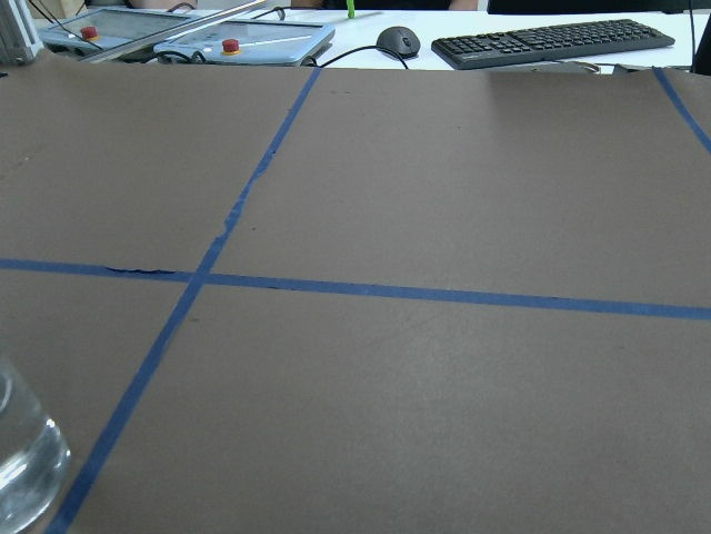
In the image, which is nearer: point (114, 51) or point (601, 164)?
point (601, 164)

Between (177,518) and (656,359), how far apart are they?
0.848 ft

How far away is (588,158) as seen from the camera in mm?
459

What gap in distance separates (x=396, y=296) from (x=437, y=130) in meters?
0.243

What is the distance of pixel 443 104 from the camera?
1.828 ft

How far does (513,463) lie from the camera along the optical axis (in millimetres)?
240

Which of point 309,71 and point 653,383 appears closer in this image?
point 653,383

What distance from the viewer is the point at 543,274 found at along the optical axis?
1.122ft

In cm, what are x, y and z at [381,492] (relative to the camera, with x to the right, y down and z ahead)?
(1.1, 10.2, 23.1)

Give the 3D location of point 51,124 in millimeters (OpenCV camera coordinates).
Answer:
(-320, -148, 537)

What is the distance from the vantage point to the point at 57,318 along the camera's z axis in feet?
1.047

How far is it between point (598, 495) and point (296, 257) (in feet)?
0.746

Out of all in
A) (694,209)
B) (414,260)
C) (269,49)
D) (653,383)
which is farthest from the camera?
(269,49)

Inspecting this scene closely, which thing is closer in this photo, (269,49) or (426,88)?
(426,88)

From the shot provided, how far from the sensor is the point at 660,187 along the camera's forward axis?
0.422 metres

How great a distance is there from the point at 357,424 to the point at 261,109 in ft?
1.312

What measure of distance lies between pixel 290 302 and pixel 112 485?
138 millimetres

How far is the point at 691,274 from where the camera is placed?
339mm

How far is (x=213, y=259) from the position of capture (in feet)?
1.181

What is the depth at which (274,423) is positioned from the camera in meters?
0.259

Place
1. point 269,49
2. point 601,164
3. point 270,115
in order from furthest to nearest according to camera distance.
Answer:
point 269,49, point 270,115, point 601,164

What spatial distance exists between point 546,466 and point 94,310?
275 mm

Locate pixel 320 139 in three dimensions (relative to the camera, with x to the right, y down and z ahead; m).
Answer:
(-0.035, -0.122, 0.498)
